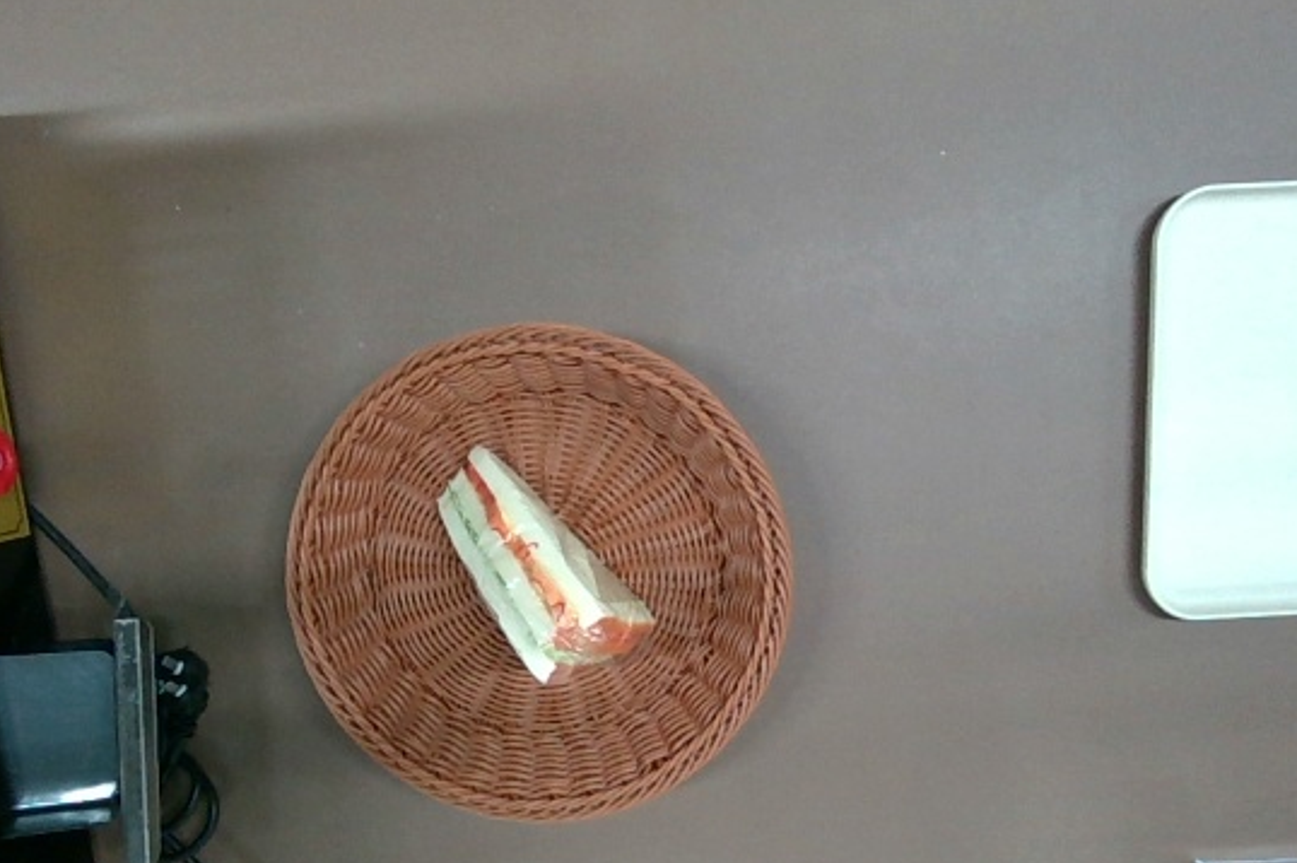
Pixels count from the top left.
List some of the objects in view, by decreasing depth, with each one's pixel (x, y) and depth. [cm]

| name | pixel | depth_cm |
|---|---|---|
| brown wicker basket | [647, 464] | 57.0 |
| sandwich | [558, 606] | 48.0 |

